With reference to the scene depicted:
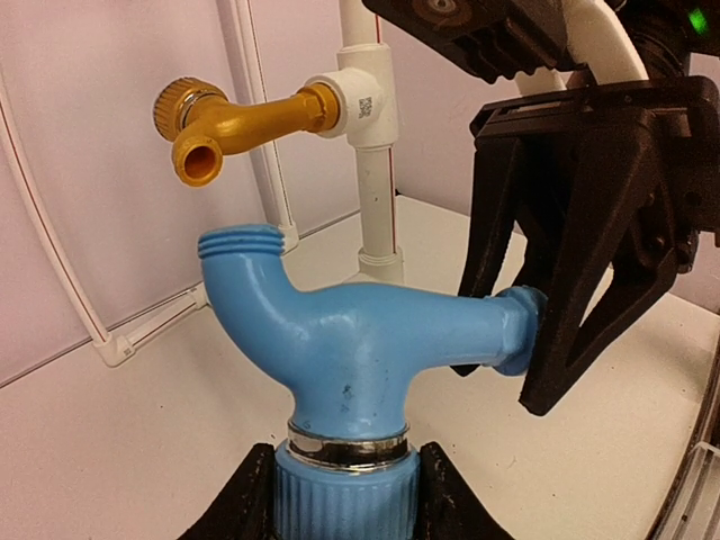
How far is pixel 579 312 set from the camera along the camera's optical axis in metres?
0.09

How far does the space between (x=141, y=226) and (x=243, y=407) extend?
381mm

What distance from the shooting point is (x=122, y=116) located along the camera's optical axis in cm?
51.1

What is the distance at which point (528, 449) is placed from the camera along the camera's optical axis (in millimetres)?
305

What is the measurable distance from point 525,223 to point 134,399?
494mm

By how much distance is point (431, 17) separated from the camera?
0.08 meters

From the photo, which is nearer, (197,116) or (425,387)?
(197,116)

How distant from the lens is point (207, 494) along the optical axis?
307mm

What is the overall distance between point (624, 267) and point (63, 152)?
677 mm

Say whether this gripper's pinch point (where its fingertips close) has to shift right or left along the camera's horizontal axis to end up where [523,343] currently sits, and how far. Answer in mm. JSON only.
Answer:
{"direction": "right", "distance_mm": 48}

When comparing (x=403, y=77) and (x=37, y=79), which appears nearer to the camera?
(x=37, y=79)

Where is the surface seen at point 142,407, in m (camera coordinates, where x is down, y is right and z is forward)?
(0.182, -0.262, 0.411)

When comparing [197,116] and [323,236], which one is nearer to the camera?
[197,116]

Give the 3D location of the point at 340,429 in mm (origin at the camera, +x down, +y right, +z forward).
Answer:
(35, -2, 76)

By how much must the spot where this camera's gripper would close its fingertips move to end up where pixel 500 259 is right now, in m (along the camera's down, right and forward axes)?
(-0.053, 0.048, 0.024)

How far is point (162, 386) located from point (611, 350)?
1.858 ft

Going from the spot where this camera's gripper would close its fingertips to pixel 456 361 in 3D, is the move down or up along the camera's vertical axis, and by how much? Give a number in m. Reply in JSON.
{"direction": "up", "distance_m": 0.026}

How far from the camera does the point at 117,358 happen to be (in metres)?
0.48

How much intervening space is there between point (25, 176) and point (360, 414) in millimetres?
498

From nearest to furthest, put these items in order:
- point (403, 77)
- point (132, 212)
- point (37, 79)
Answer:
point (37, 79), point (132, 212), point (403, 77)

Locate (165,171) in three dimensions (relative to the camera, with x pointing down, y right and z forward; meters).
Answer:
(-0.156, -0.315, 0.589)

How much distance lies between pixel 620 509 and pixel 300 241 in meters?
0.66

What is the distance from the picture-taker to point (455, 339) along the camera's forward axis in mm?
91

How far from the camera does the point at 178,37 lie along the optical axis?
518mm

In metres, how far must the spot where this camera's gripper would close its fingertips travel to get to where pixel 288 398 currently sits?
0.34

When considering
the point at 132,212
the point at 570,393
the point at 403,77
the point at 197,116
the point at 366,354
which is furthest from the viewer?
the point at 403,77

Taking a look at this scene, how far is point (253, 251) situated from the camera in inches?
3.06
